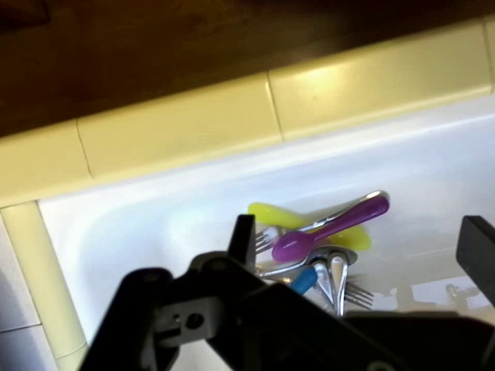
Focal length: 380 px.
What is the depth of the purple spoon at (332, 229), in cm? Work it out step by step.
Real size ≈ 15.7 cm
Edge pixels: (272, 255), (389, 206)
Size in the image = √((389 − 272)² + (255 − 206)²) = 127 px
Distance = focal length × real size ÷ size in the image = 380 × 15.7 ÷ 127 = 47.0 cm
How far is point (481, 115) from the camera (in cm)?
30.1
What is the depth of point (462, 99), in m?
0.27
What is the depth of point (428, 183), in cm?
46.0
